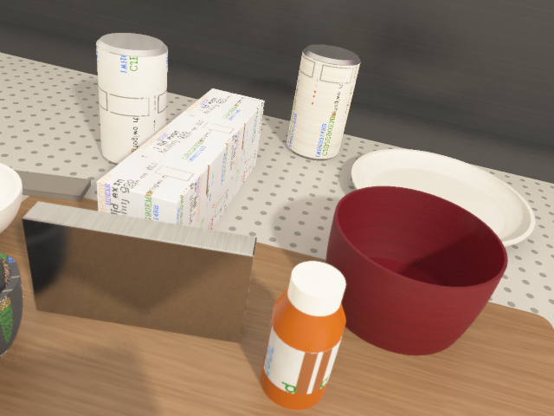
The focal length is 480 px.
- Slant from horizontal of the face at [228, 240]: 0 degrees
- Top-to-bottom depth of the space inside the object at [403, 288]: 6.8 cm
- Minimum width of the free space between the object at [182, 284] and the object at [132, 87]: 18.7 cm
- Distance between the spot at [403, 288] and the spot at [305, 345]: 8.0 cm
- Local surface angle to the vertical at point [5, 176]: 8 degrees
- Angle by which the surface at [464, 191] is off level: 0 degrees
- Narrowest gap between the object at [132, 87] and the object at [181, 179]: 3.4 cm
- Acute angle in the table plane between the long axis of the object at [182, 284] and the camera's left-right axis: 4 degrees
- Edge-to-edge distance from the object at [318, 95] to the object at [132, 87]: 15.0 cm
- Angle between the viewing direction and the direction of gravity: 58 degrees
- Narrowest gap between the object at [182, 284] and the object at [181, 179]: 2.3 cm
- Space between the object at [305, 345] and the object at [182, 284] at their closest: 2.3 cm
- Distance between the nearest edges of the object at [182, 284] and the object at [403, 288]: 6.3 cm
